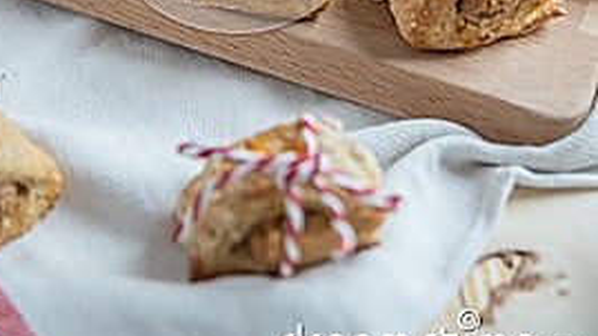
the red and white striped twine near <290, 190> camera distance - 20.0 inches
